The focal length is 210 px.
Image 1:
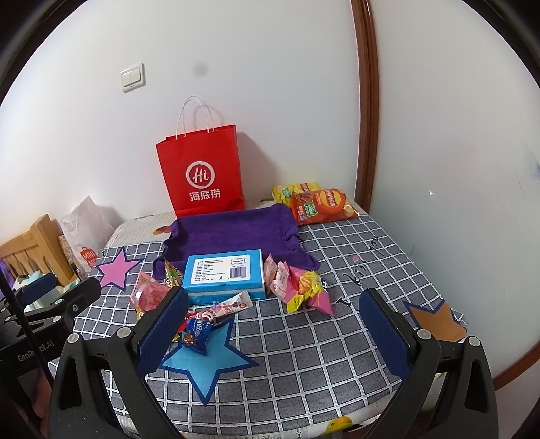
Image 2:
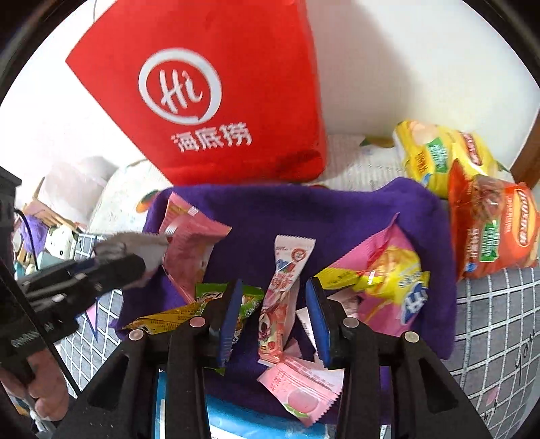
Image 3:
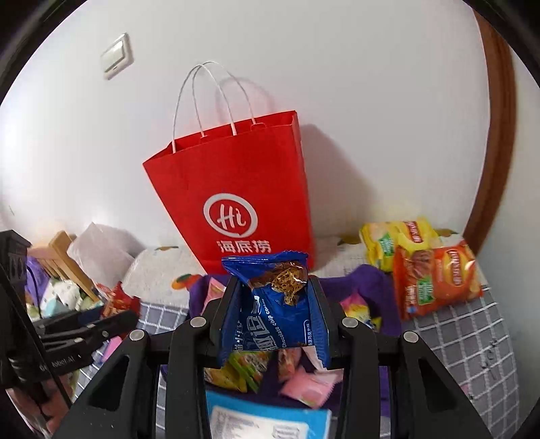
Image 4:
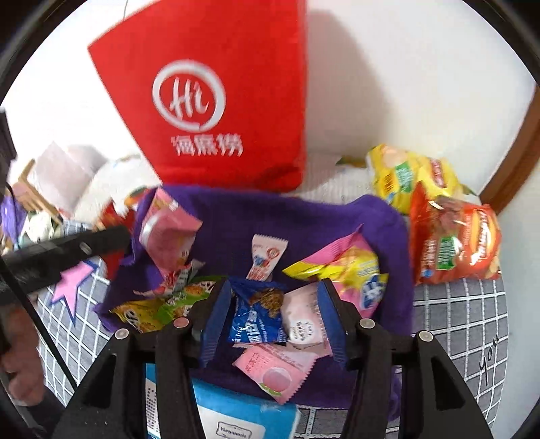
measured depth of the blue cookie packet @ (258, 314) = 16.8 cm.
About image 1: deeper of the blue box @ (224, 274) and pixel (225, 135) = Pixel (225, 135).
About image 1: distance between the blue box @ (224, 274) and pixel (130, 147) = 57.5 cm.
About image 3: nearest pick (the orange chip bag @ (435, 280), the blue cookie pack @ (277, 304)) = The blue cookie pack.
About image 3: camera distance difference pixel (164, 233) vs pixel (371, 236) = 15.4 cm.
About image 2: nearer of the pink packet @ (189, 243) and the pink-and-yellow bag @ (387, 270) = The pink-and-yellow bag.
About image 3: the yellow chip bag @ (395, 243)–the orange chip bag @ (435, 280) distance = 10.5 cm.
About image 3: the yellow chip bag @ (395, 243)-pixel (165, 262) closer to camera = The yellow chip bag @ (395, 243).
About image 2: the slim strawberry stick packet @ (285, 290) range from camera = 17.5 cm.
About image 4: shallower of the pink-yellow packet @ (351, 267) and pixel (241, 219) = The pink-yellow packet @ (351, 267).
